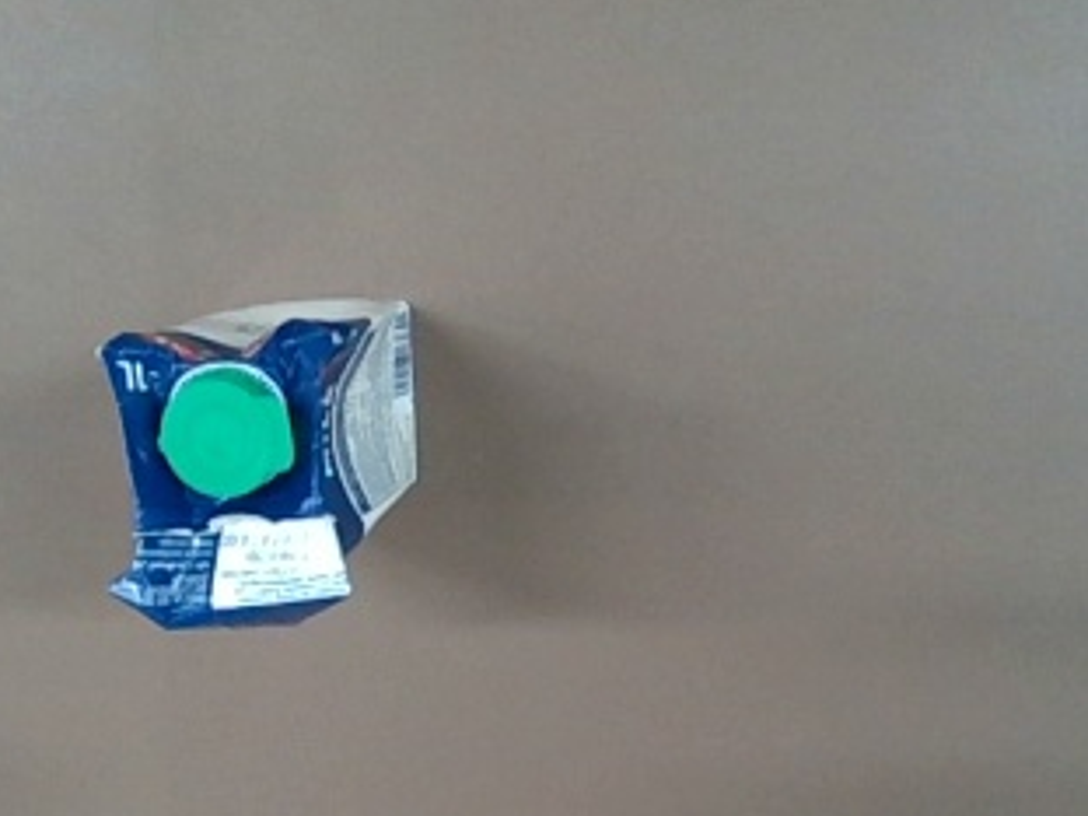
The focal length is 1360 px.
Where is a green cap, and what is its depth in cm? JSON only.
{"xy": [229, 436], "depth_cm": 33.8}
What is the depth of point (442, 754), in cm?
56.9
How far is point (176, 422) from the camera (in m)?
0.338
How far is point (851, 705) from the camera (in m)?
0.558
